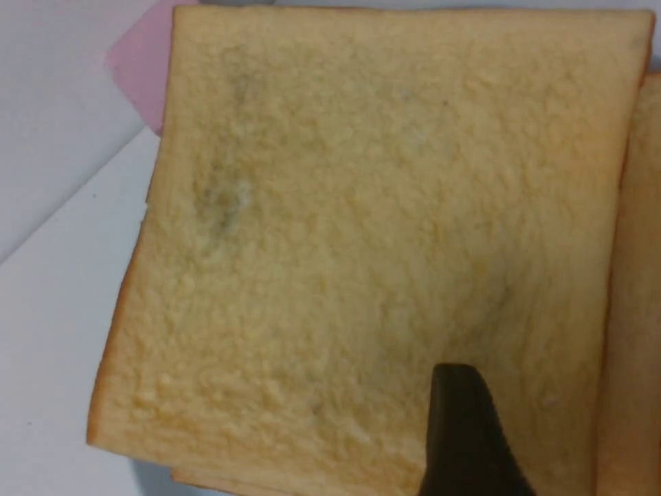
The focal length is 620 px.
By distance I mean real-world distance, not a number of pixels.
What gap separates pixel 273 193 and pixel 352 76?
0.038 meters

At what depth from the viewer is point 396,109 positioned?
0.527 ft

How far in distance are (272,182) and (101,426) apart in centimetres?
7.5

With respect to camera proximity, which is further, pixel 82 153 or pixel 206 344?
pixel 82 153

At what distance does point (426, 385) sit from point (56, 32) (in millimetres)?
156

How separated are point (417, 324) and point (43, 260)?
0.168m

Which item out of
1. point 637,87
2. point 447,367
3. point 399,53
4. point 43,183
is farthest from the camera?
point 43,183

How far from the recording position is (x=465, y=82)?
6.15 inches

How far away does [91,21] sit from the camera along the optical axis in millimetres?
202

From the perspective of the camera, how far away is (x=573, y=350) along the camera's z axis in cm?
13.7

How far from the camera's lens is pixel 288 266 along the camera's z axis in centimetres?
15.7

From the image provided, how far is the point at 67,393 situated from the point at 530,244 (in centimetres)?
17.6

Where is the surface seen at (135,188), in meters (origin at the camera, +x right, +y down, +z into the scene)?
(-0.075, -0.023, 0.241)

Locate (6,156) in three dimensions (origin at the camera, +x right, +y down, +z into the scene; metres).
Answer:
(-0.115, -0.033, 0.224)

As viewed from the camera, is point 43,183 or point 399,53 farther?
point 43,183

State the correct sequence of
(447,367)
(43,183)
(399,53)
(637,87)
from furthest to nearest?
(43,183), (399,53), (637,87), (447,367)

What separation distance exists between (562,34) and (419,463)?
4.23 inches

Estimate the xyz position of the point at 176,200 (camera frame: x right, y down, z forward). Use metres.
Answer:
(-0.041, -0.013, 0.168)

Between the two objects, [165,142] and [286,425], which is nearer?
[286,425]

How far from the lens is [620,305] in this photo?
0.458ft

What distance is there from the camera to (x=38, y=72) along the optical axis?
0.205 m

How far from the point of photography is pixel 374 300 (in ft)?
0.496

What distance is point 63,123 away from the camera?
0.227 meters
